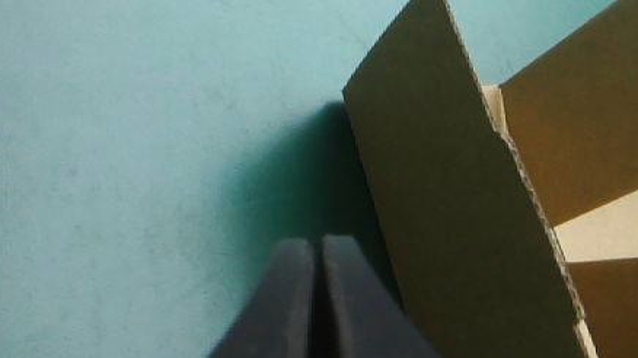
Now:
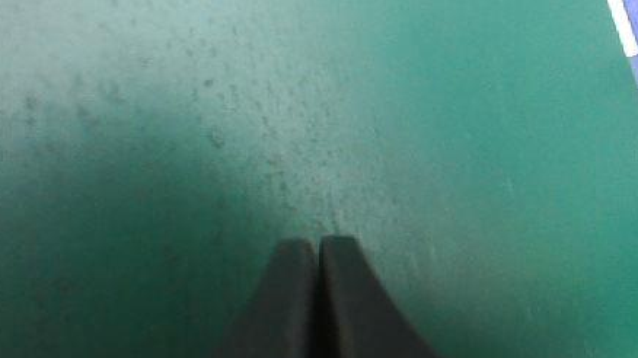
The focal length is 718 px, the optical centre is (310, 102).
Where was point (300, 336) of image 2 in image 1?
on the gripper
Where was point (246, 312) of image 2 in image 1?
on the gripper
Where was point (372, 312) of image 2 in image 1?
on the gripper
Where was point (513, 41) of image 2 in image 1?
out of view
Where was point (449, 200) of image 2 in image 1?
out of view
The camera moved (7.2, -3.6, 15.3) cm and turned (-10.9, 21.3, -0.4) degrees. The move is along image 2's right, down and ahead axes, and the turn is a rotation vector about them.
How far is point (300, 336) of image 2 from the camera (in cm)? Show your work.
Same point in image 1: it moves with the camera, so can't triangulate
Depth by eye ≈ 8.7 cm
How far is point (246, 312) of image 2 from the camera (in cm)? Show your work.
Same point in image 1: it moves with the camera, so can't triangulate
Depth by eye ≈ 9.2 cm
